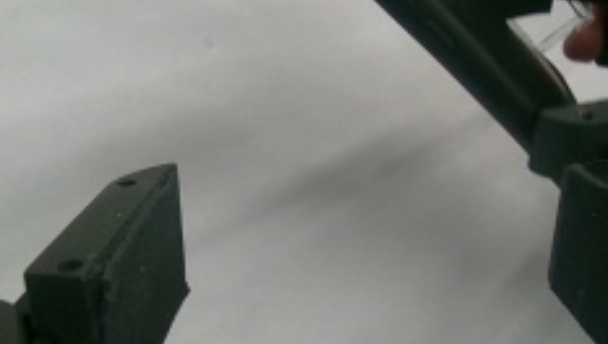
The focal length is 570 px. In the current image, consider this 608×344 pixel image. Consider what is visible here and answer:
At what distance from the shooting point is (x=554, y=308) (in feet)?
0.98

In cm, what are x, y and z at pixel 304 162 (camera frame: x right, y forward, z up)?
(0.0, 25.3, 0.4)

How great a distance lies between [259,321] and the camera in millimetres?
205

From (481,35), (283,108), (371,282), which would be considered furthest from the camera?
(283,108)

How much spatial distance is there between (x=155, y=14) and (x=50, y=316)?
0.673ft

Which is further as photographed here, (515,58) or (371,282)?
(371,282)

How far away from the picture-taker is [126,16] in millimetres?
239

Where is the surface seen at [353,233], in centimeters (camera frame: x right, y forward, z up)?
(2.2, 24.9, -2.7)

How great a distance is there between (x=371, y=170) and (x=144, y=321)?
0.20 m

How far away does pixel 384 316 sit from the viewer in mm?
237

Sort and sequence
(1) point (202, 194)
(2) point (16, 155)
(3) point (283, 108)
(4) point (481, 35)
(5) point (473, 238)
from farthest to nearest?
(5) point (473, 238) → (3) point (283, 108) → (1) point (202, 194) → (2) point (16, 155) → (4) point (481, 35)

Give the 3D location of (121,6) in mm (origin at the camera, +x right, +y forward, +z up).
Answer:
(-76, 240, 69)

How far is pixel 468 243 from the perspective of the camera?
0.940 feet

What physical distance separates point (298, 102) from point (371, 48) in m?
0.07

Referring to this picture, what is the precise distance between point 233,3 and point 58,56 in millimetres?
95

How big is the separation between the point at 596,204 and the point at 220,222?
0.15m

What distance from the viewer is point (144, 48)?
237mm

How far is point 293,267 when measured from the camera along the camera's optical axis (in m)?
0.22

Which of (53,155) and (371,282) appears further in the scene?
(371,282)

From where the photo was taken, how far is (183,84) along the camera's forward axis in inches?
9.39

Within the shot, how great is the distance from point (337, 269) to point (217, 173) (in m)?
0.06

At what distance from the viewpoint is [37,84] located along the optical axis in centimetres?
20.3

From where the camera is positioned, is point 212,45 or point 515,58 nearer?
point 515,58
